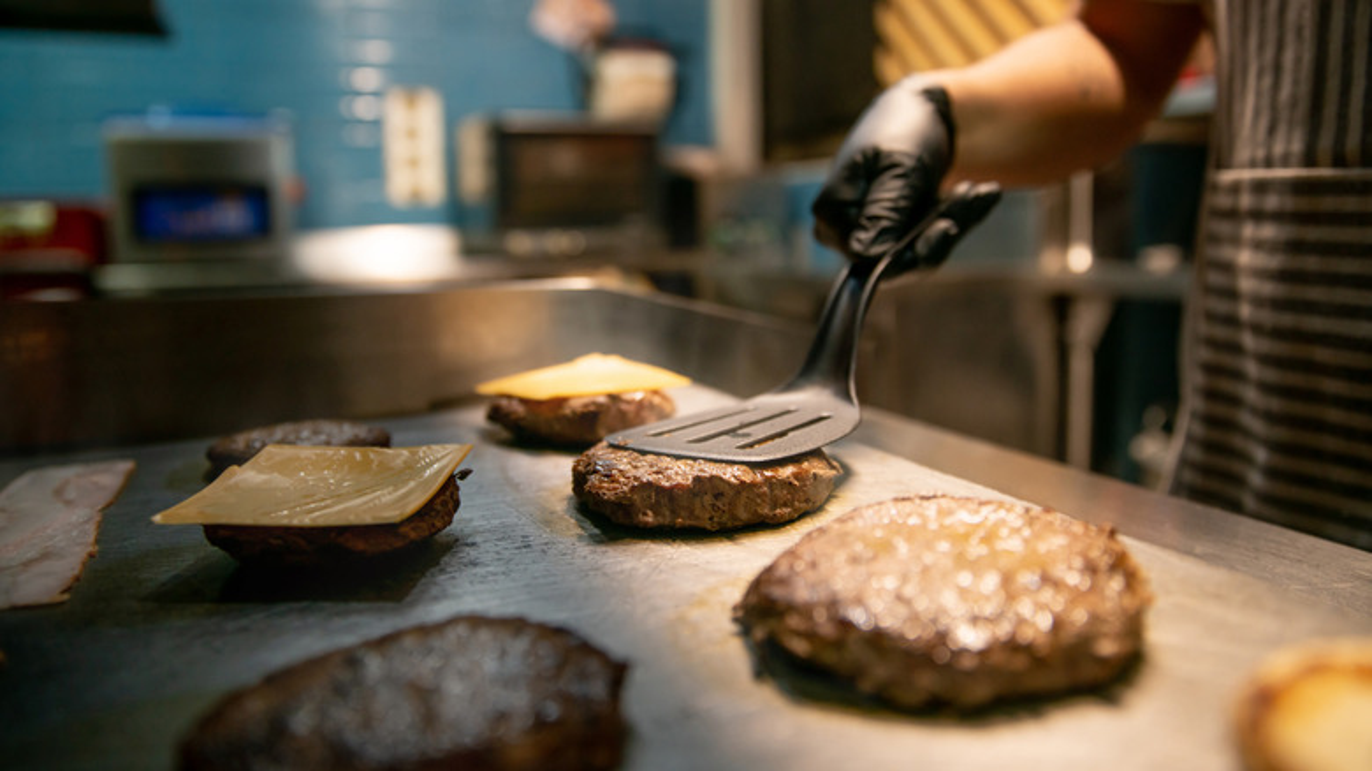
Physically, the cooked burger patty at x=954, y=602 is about 11.0 centimeters in length.
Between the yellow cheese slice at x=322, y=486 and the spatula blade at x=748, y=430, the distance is 15.8 centimeters.
